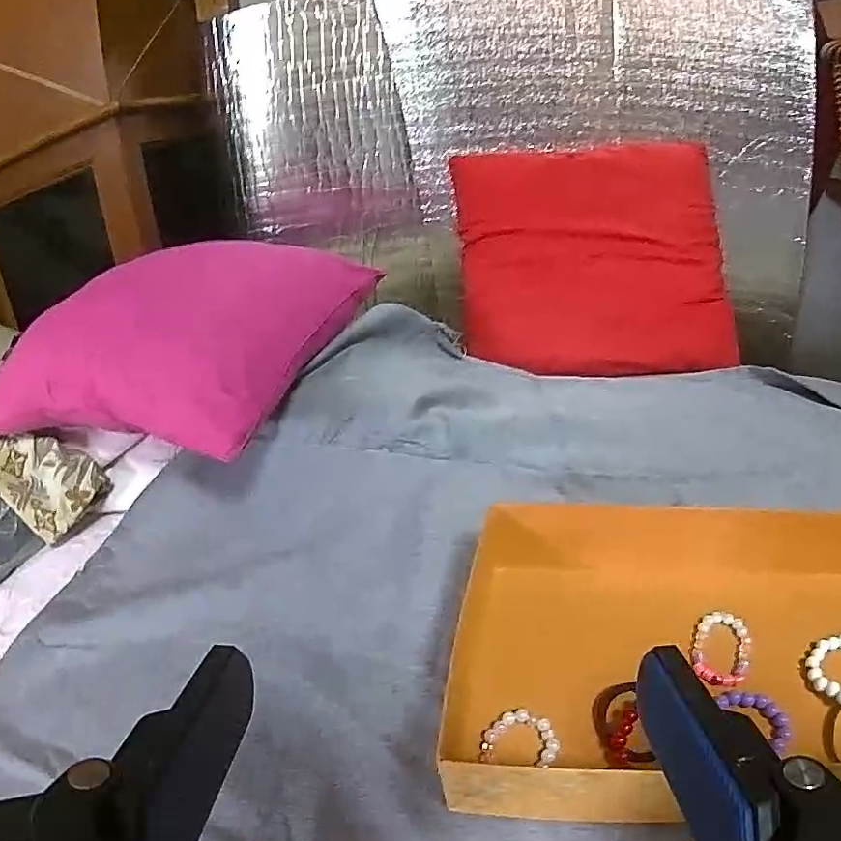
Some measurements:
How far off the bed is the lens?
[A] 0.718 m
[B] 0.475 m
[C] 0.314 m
C

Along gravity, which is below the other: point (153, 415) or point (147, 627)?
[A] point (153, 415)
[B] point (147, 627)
B

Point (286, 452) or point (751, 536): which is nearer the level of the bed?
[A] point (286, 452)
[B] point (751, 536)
A

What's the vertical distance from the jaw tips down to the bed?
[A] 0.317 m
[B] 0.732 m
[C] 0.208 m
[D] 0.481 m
C

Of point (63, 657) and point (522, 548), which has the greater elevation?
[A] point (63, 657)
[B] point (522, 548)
B

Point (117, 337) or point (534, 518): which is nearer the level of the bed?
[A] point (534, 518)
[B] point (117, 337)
A

